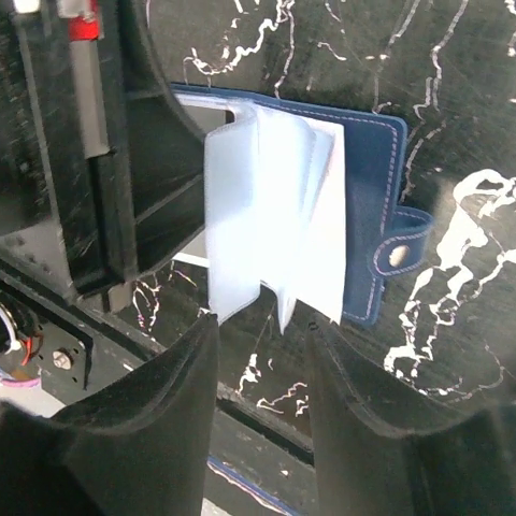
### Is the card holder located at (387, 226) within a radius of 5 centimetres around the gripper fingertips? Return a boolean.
false

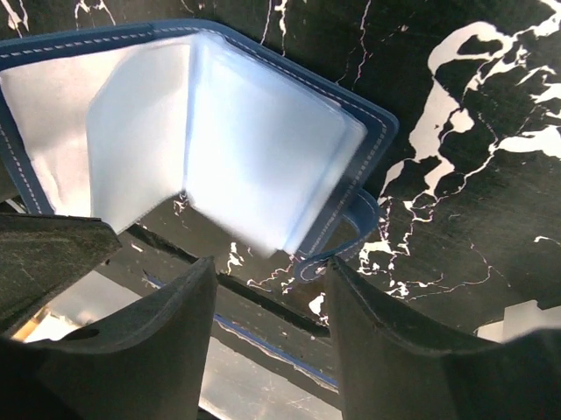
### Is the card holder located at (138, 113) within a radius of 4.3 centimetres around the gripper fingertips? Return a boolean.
false

